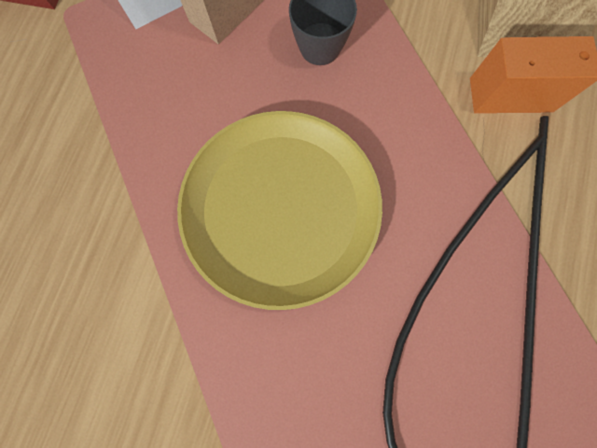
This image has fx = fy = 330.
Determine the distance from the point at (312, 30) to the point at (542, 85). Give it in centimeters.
18.6 cm
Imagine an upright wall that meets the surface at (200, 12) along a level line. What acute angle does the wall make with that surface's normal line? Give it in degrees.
90°
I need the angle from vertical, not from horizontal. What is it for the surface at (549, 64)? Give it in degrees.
90°
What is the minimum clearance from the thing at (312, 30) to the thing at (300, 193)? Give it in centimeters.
5.1 cm
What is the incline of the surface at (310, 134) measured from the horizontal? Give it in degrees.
34°
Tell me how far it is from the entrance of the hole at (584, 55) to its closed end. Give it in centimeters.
0.3 cm
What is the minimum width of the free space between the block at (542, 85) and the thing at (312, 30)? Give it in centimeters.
10.7 cm
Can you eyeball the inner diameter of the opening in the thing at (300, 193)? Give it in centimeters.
14.9 cm
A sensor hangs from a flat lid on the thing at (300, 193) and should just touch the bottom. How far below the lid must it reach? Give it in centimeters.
1.2 cm
